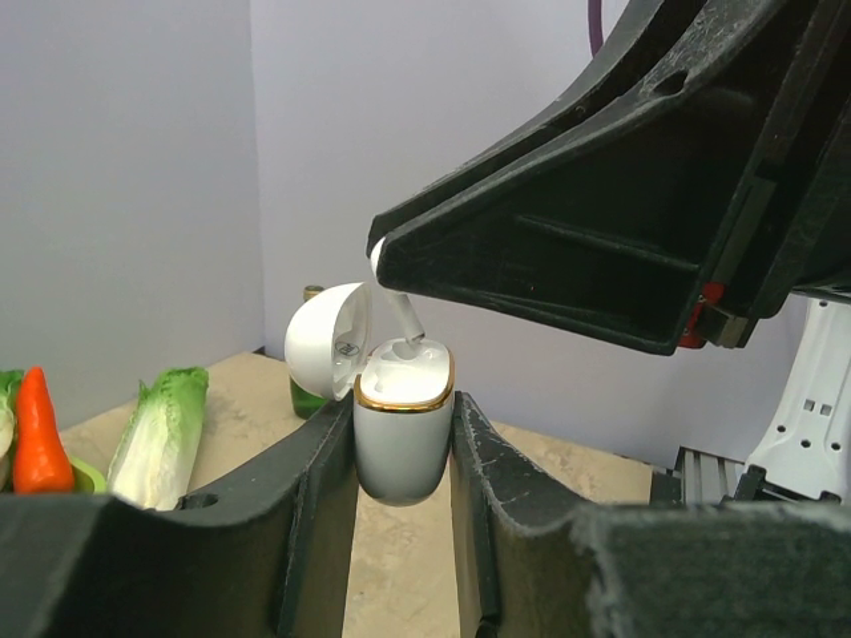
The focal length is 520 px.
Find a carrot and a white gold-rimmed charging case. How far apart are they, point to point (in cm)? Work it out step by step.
Carrot: pixel (40, 465), depth ≈ 44.4 cm
White gold-rimmed charging case: pixel (403, 386), depth ≈ 11.3 cm
Gap across the image ≈ 35.2 cm
Depth gap = 44.4 - 11.3 = 33.1 cm
Straight-line distance = √(gap across the image² + depth gap²) = √(35.2² + 33.1²) = 48.3 cm
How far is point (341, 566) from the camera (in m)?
0.106
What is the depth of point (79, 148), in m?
0.615
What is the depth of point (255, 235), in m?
0.914
